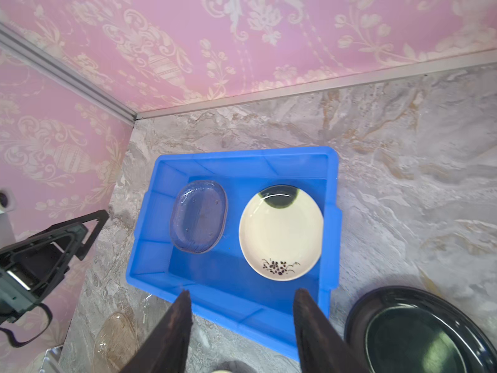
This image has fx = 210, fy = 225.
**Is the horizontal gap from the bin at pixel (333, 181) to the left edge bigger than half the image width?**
yes

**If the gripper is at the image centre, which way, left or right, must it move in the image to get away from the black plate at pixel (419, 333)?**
left

